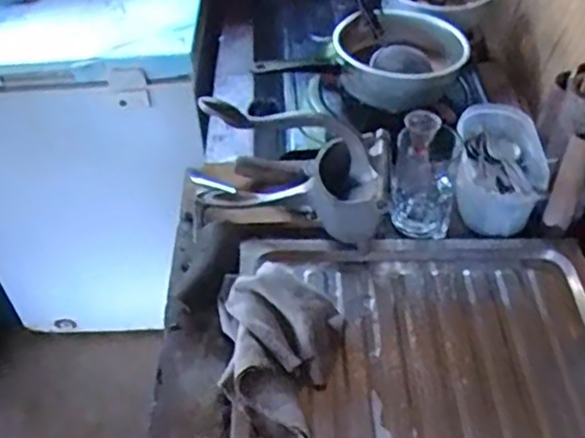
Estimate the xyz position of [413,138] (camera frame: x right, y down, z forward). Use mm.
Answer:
(147, -99, 808)

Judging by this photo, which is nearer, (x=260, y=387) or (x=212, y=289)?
(x=260, y=387)

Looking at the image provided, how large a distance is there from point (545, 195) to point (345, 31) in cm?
41.6

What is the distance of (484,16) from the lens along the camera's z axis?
4.264 ft

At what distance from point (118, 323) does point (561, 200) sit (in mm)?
1521

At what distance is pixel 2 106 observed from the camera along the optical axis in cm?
126.8

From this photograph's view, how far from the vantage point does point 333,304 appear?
0.733m

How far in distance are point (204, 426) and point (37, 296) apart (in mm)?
1416

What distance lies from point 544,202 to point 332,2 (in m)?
0.660

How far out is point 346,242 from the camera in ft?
2.663

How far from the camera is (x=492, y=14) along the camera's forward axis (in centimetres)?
130.0

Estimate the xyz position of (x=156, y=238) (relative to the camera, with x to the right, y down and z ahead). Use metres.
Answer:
(-0.367, 0.053, 1.760)

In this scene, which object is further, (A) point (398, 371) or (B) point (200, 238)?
(B) point (200, 238)

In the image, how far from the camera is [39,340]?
1.740 m

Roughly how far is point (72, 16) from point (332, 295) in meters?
0.941

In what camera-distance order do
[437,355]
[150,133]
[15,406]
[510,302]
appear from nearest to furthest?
[437,355] → [510,302] → [150,133] → [15,406]

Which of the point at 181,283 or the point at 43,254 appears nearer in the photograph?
the point at 181,283

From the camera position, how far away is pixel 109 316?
77.80 inches

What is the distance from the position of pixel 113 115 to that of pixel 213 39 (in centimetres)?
25.6

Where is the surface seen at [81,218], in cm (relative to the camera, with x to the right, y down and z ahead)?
(-55.2, -0.1, 169.8)

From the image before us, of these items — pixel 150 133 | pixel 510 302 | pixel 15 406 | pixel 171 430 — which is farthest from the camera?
pixel 15 406

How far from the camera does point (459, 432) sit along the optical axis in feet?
2.090

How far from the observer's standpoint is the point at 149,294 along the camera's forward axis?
1927 millimetres
